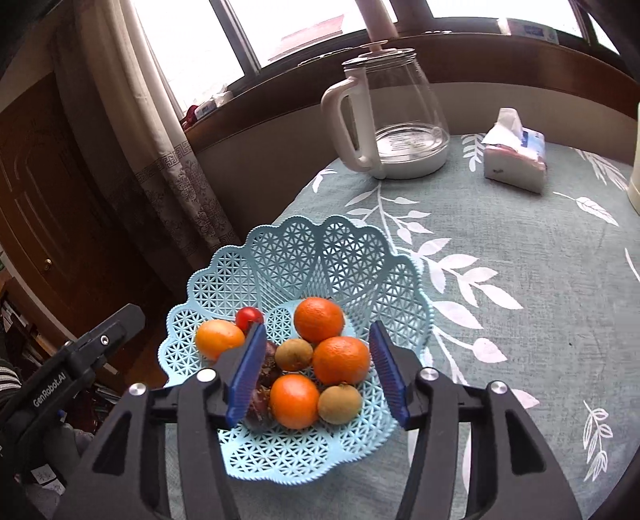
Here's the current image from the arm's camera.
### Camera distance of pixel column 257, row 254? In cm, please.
About 24.4 centimetres.

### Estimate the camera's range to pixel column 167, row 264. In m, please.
It's 1.269 metres away.

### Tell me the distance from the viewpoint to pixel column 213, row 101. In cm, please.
It's roughly 62.6 centimetres from the lens.

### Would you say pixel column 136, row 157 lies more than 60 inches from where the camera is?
No

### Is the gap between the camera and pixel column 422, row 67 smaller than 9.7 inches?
No

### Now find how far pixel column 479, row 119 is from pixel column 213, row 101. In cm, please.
Best guess: 76.9 centimetres.

